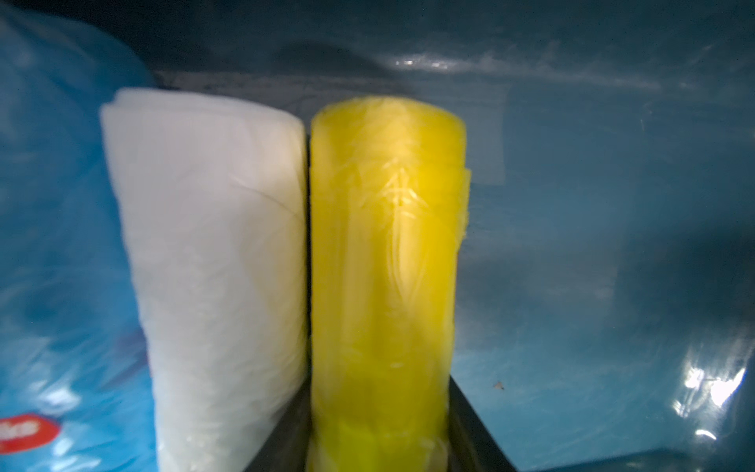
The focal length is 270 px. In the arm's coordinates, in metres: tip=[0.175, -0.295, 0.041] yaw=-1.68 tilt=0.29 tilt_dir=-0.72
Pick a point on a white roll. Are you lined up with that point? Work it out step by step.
White roll: at (171, 187)
Going straight down, the gripper lands at: (370, 350)
Gap right in the image ≈ -0.047 m
Gap up in the image ≈ 0.067 m
Image right, in the arm's axes = (cos(yaw), sin(yaw)) = (cos(-1.68), sin(-1.68)) = (-0.109, -0.994)
Image up, in the arm's axes = (-sin(yaw), cos(yaw)) = (0.994, -0.109)
Move = gap right × image right + gap up × image up = -0.047 × (-0.109, -0.994) + 0.067 × (0.994, -0.109) = (0.072, 0.039) m
Goal = tip + move = (0.175, -0.295) + (0.072, 0.039) = (0.247, -0.256) m
Length of the move = √(0.072² + 0.039²) = 0.082 m
Lined up (within 0.02 m)? 0.082 ≥ 0.02, so no
